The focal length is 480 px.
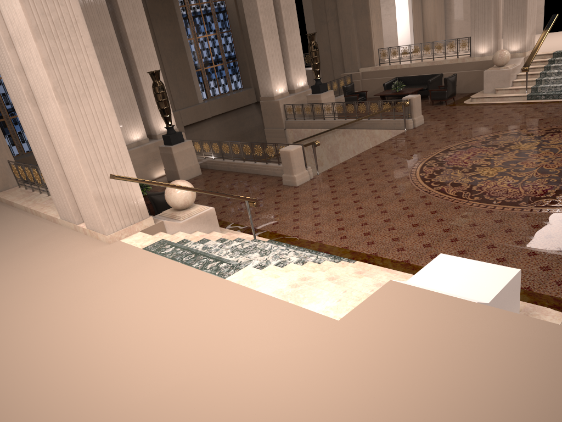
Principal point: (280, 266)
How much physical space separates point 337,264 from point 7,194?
805 cm

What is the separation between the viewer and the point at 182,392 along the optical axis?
361 cm

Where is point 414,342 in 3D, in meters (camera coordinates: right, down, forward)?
(1.00, 0.56, 3.62)

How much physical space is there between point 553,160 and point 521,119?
139 inches

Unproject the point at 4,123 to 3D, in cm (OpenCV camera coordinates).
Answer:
(-1007, -521, 1762)

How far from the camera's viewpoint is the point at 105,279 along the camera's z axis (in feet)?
18.8

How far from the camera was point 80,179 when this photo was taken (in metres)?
6.52

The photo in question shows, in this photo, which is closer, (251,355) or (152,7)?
(251,355)

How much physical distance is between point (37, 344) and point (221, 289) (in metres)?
1.83

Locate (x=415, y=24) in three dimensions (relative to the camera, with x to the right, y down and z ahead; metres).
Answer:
(5.91, -10.66, 21.31)

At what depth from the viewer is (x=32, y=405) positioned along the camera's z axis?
381 centimetres

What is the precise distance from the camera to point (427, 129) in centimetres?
1304

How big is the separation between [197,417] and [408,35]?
72.6 feet

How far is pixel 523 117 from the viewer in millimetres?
12351

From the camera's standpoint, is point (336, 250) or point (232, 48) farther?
point (232, 48)

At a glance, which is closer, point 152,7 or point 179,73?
point 152,7

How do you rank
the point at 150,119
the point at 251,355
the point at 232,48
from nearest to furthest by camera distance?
1. the point at 251,355
2. the point at 150,119
3. the point at 232,48

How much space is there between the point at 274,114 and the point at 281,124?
42cm

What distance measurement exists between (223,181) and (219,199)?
4.94ft

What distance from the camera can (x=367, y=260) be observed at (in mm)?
7021

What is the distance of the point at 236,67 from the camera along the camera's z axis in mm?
24073

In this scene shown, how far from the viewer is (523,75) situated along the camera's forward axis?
1452 cm

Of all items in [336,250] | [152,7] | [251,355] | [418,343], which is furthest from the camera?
[152,7]
